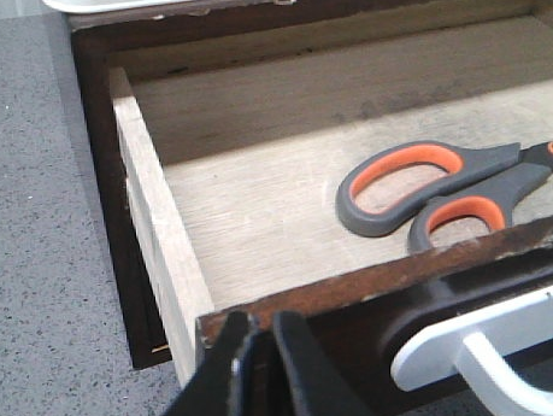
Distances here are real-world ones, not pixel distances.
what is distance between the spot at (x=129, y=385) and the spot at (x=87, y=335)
4.5cm

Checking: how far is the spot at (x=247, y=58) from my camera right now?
35.5cm

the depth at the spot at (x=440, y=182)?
27.7cm

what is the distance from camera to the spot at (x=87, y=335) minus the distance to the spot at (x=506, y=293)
18.5cm

